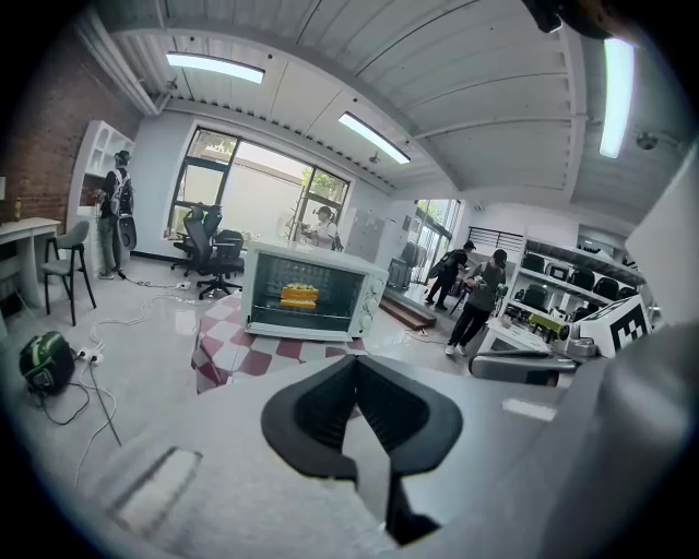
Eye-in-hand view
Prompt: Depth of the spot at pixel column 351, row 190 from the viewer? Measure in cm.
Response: 348.1 cm

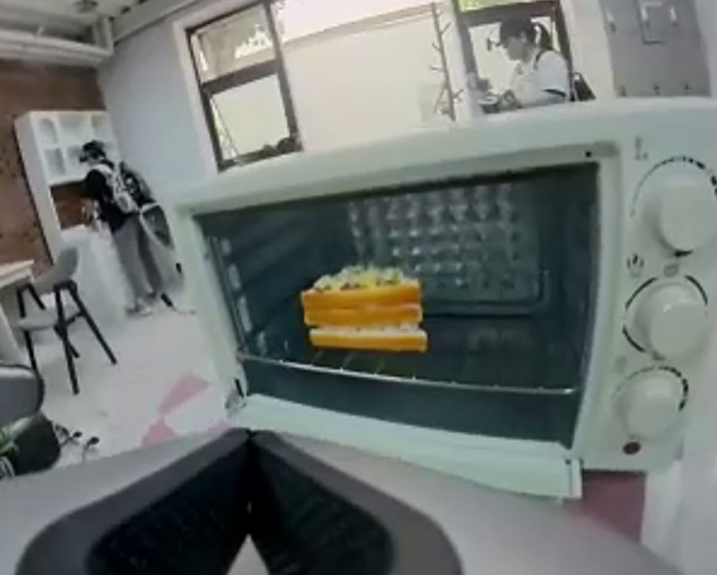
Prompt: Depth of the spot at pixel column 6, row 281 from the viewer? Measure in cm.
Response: 161.8 cm

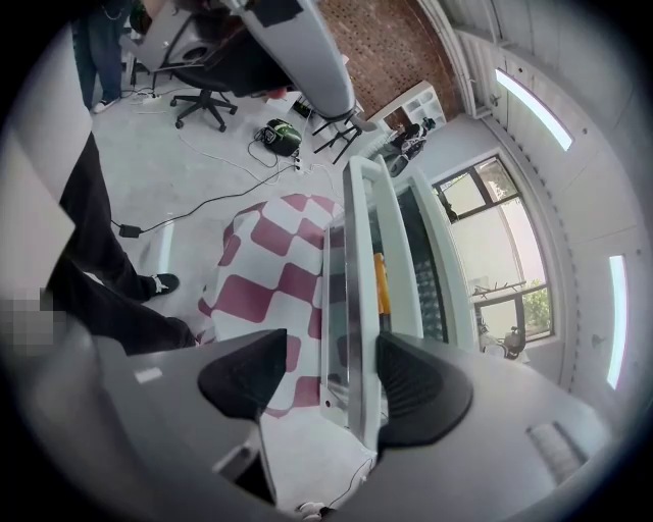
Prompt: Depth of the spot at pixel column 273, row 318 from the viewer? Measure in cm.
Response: 25.6 cm

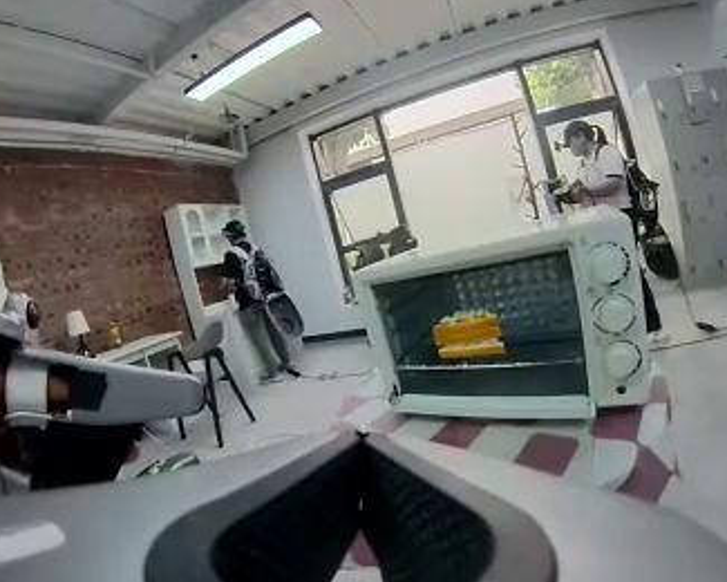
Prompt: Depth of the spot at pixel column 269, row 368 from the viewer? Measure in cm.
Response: 335.2 cm

